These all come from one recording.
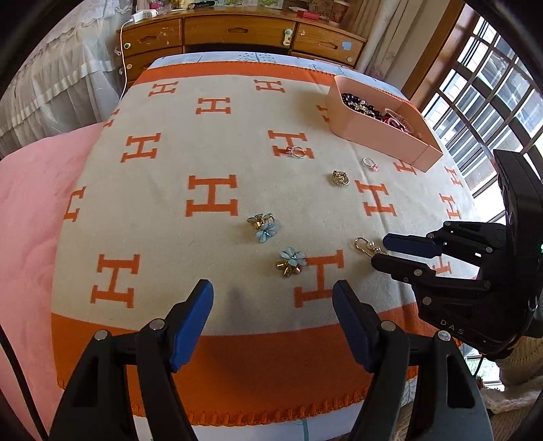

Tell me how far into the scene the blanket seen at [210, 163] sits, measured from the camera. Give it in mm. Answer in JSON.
{"result_mm": 194}

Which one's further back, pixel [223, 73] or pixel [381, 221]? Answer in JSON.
{"result": "pixel [223, 73]"}

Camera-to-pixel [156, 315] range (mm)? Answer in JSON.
{"result_mm": 131}

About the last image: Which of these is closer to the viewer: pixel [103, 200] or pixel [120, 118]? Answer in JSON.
{"result": "pixel [103, 200]"}

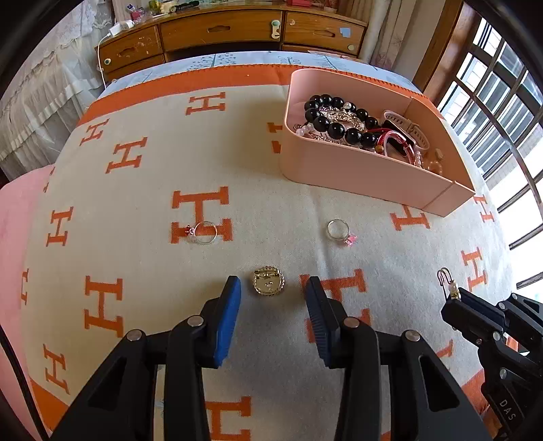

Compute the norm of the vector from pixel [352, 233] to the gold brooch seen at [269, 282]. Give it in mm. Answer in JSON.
{"result_mm": 70}

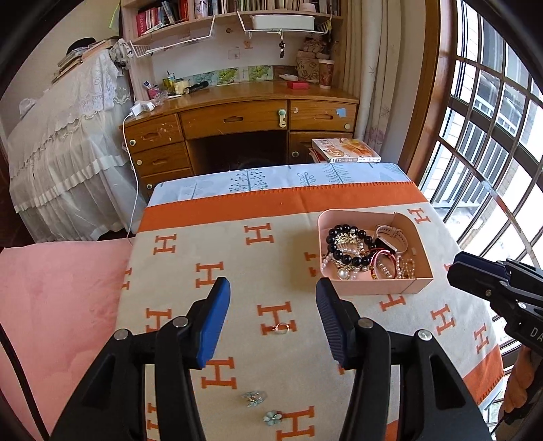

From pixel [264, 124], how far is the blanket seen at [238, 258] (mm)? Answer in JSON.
{"result_mm": 755}

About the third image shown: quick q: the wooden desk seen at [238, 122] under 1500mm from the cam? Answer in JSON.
{"result": true}

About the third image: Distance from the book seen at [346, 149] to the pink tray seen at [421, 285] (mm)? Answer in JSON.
{"result_mm": 646}

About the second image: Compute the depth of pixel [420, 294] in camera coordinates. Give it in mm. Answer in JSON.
{"result_mm": 128}

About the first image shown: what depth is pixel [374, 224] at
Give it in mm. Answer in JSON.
{"result_mm": 195}

